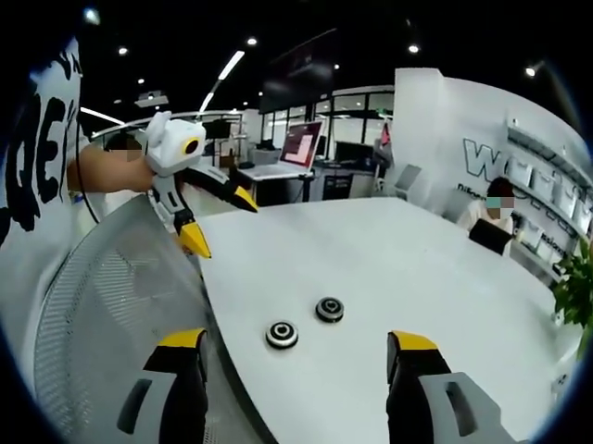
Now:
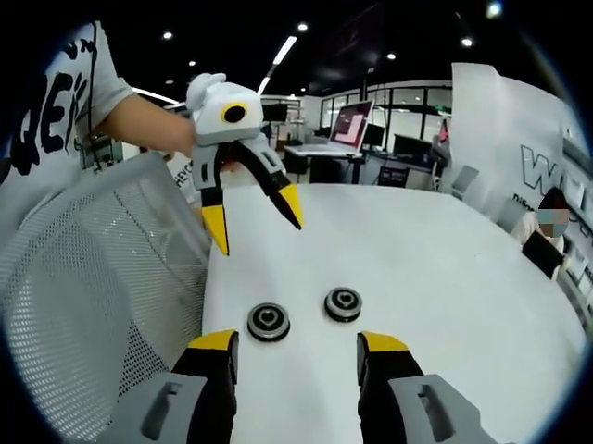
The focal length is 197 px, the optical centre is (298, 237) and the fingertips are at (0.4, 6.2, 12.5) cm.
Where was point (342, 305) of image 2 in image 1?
[330, 310]
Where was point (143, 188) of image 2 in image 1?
[140, 233]
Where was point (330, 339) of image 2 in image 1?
[327, 336]
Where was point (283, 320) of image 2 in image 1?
[293, 330]
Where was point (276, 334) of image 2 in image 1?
[290, 342]
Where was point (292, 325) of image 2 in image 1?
[299, 332]
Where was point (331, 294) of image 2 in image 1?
[320, 303]
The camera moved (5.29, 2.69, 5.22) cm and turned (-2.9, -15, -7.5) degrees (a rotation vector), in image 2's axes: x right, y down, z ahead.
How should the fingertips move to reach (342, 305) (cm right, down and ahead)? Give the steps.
Same point in image 1: (330, 310)
Lens distortion: small
Corrected for the turn = (330, 310) rotated by (2.9, 15, 7.5) degrees = (375, 311)
Shift in x = 375 - 342 = 33 px
Pixels from centre = 375 - 298 = 77 px
Depth = (focal length · move right - pixels from centre · move ahead) / shift = (197 · 5.29 - 77 · 5.22) / 33 = (1042.13 - 401.94) / 33 = 640.19 / 33 = 19.4 cm
Right of the camera ≈ 4.6 cm
Down from the camera ≈ 7.1 cm
Offset = (right, down, depth) - fingertips = (4.6, 7.1, 19.4) - (0.4, 6.2, 12.5) = (4.2, 0.9, 6.9) cm
Between the fingers? no
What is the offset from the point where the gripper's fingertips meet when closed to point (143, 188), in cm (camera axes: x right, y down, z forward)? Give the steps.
Same point in image 1: (140, 233)
Lens distortion: too large to triangulate
Estimated depth ≈ 19.1 cm
Right of the camera ≈ -20.1 cm
Down from the camera ≈ -6.4 cm
Offset = (right, down, depth) - fingertips = (-20.1, -6.4, 19.1) - (0.4, 6.2, 12.5) = (-20.5, -12.6, 6.6) cm
Between the fingers? no
